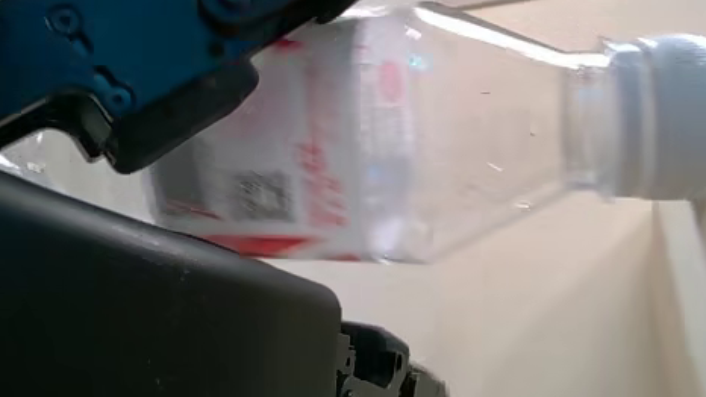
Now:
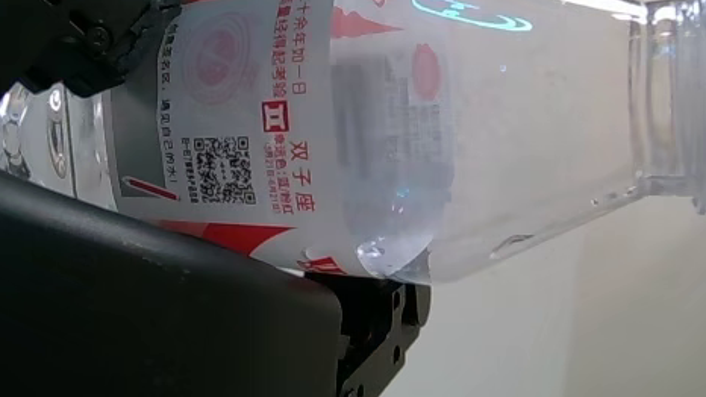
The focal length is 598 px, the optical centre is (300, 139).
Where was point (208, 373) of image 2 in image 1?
on the gripper
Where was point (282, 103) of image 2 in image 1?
moved
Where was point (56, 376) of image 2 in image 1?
on the gripper
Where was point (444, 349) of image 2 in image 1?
out of view
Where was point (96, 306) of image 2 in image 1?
on the gripper
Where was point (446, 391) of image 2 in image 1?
out of view
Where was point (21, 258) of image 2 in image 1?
on the gripper
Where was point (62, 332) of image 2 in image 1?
on the gripper
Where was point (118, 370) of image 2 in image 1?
on the gripper
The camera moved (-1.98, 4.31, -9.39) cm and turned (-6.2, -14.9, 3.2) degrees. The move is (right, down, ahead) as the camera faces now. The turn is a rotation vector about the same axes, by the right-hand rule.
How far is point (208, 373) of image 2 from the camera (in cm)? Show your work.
Same point in image 1: it moves with the camera, so can't triangulate
Estimated depth ~ 6.8 cm
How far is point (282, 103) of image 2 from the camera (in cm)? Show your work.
Same point in image 1: it moved, so can't triangulate
Estimated depth ~ 9.0 cm
